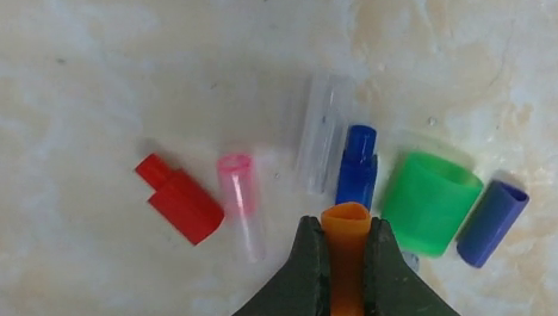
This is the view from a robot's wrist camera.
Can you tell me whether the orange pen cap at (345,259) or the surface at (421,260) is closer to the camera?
The orange pen cap at (345,259).

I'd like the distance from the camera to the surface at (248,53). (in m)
0.167 m.

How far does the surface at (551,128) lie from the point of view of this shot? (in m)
0.158 m.

